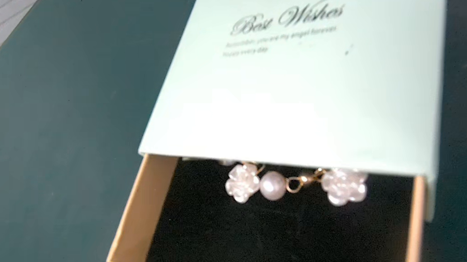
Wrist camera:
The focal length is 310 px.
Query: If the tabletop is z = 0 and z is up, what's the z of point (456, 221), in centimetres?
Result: 0.0 centimeters
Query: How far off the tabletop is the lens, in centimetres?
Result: 10.9 centimeters
